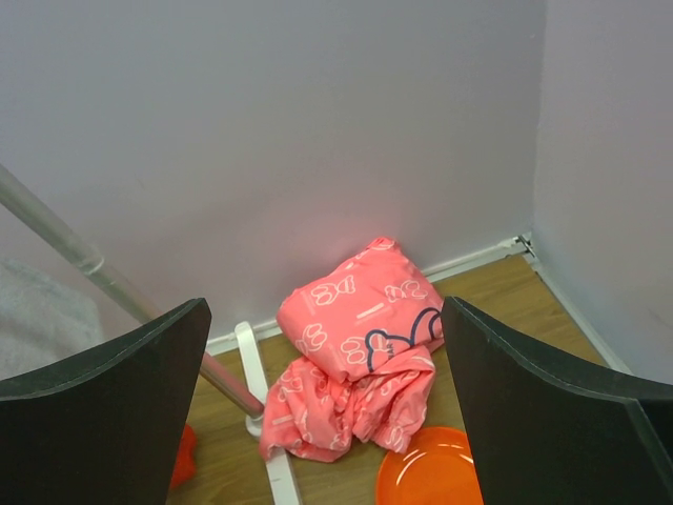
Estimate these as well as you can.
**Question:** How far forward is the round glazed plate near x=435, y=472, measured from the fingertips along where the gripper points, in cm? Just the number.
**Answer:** 3.5

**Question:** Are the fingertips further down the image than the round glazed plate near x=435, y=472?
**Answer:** no

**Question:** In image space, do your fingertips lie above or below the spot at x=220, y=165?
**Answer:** below

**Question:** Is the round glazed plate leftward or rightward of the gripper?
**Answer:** right

